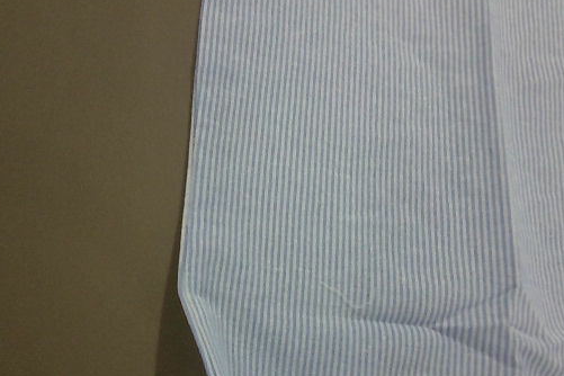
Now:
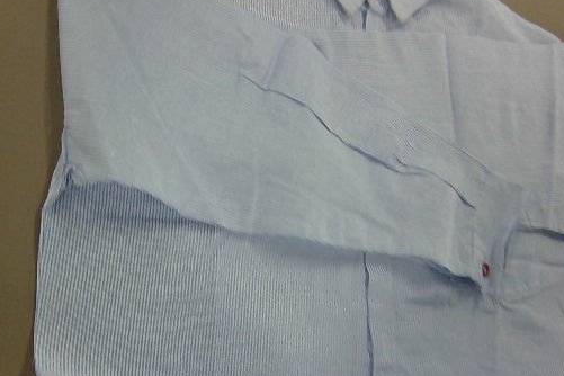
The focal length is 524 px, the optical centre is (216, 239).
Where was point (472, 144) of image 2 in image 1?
out of view
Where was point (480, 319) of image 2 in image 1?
out of view
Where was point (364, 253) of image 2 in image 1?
out of view
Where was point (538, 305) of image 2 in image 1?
out of view
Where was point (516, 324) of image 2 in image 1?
out of view
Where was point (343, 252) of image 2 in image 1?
out of view
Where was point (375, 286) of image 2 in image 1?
out of view
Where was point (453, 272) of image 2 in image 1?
out of view
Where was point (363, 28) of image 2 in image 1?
out of view
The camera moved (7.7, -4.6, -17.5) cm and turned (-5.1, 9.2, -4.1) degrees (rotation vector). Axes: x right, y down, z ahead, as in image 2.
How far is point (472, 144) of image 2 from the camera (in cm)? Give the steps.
In image 1: out of view, so can't triangulate
Depth ≈ 51.2 cm
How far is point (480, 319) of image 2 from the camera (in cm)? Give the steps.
In image 1: out of view, so can't triangulate
Depth ≈ 48.3 cm
